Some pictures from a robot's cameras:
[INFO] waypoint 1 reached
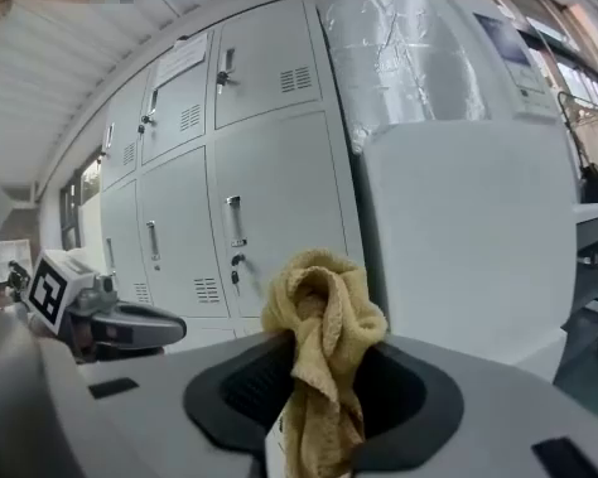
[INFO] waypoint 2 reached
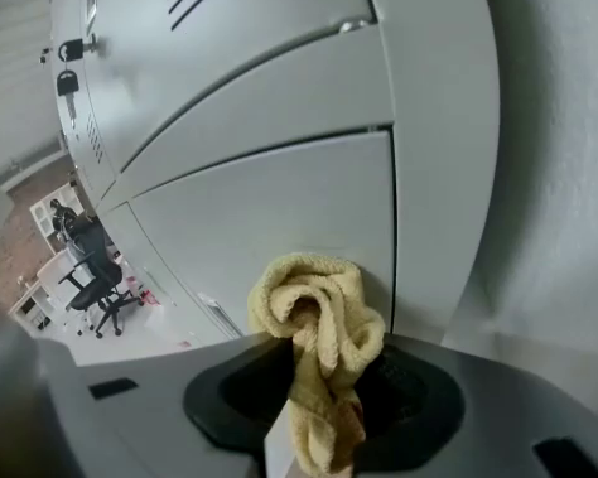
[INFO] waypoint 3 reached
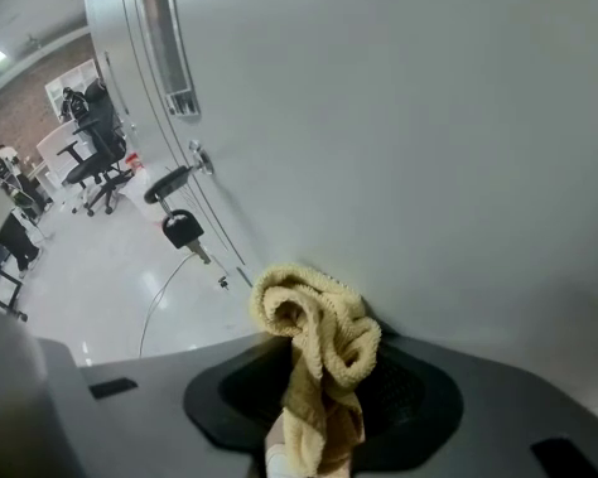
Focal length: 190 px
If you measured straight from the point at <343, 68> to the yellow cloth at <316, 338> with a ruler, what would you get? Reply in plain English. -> ~0.091 m
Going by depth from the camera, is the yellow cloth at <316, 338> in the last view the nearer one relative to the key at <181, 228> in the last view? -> yep
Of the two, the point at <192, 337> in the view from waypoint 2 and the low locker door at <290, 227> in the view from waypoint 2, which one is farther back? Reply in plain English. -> The point at <192, 337> in the view from waypoint 2 is further.
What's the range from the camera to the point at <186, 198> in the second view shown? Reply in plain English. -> About 0.120 m.
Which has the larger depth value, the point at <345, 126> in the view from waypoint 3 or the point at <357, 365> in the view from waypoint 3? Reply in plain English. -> The point at <357, 365> in the view from waypoint 3, I'd say.
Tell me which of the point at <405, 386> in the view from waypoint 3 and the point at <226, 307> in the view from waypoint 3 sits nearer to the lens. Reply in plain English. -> The point at <405, 386> in the view from waypoint 3, it seems.
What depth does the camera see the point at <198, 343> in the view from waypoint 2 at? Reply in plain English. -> Roughly 0.884 m from the viewpoint.
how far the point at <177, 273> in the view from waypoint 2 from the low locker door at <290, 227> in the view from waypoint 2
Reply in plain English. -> Straight line: 0.231 m.
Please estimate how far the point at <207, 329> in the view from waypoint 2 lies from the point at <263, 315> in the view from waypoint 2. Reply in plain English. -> Approximately 0.429 m.
